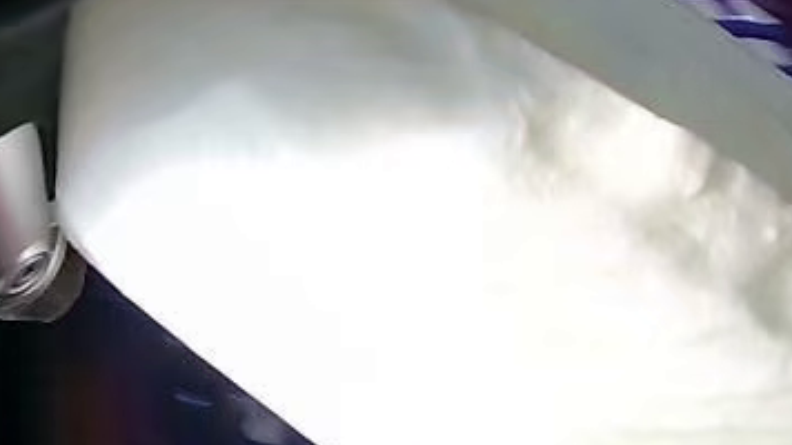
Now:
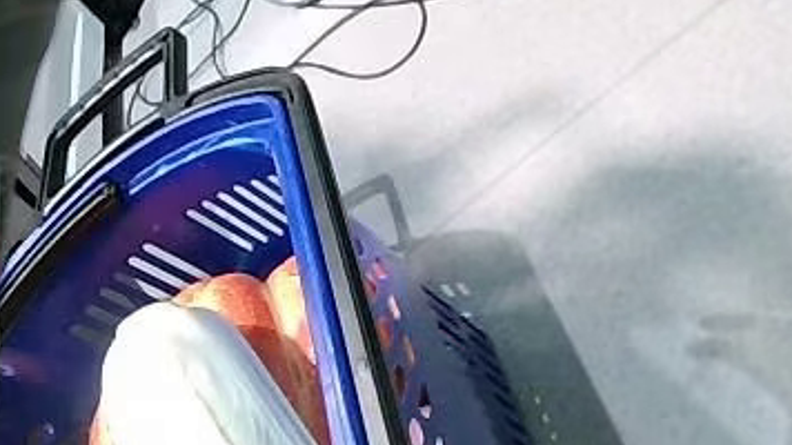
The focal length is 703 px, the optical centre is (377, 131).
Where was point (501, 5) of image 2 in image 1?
out of view
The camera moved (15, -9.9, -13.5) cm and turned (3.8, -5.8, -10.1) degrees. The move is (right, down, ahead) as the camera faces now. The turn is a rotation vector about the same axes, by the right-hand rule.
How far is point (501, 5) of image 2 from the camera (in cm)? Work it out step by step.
In image 1: out of view, so can't triangulate
Estimated depth ≈ 75.5 cm
